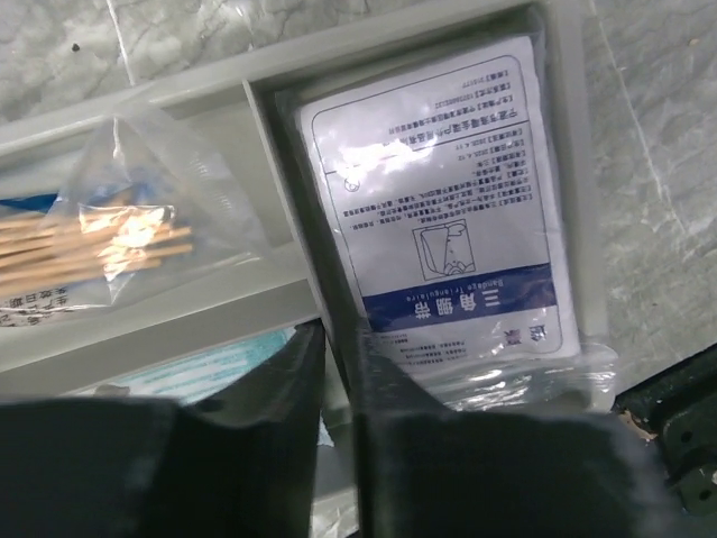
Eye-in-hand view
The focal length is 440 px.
Input: For this photo, is the point at x=650, y=353 or the point at x=48, y=122 closer to the camera?
Output: The point at x=48, y=122 sits closer.
Input: Is the gap between the camera and the point at x=299, y=461 smaller than 6 inches? Write 1 for yes and 0 for no.
Output: 1
Input: The point at x=48, y=122 and the point at x=650, y=353: distance?
Output: It's about 9.7 inches.
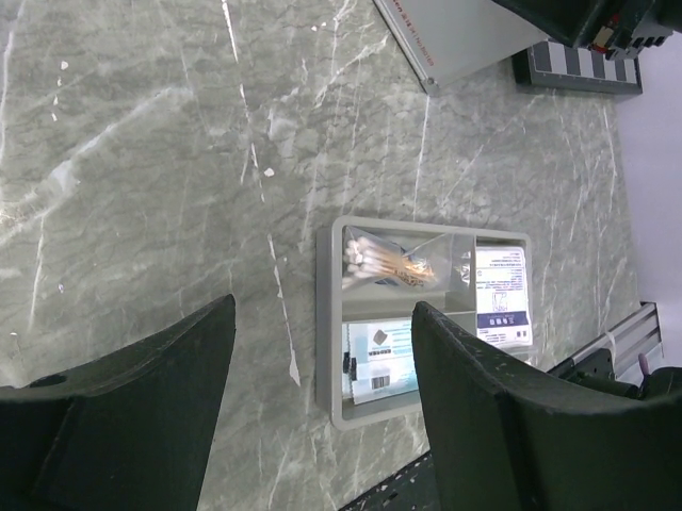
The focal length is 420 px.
Input: For this photo, is the point at x=413, y=471 or the point at x=273, y=287 closer to the camera?
Output: The point at x=273, y=287 sits closer.
Input: Is the gap between the camera and the point at x=334, y=80 smaller than 20 inches? Write 1 for yes and 0 for no.
Output: 1
Input: The point at x=175, y=244 and the point at x=416, y=281: distance?
Output: It's about 7.1 inches.
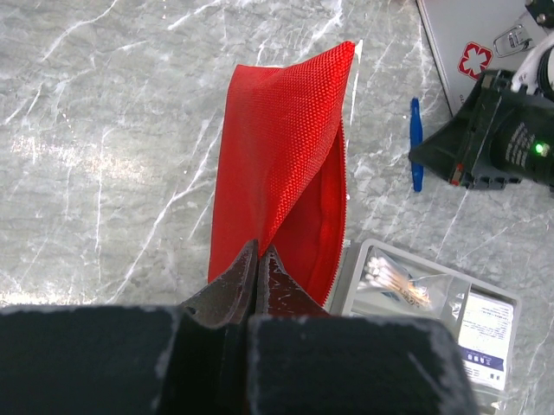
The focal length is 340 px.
Input: For this photo, is the point at x=460, y=15 or the point at x=189, y=253 closer to the camera?
Output: The point at x=189, y=253 sits closer.
Input: Is the gap between the camera and the point at x=166, y=79 smaller than 25 inches? Write 1 for yes and 0 for no.
Output: 1
Input: The point at x=528, y=80 and the point at x=189, y=253: distance?
Output: It's about 12.2 inches.
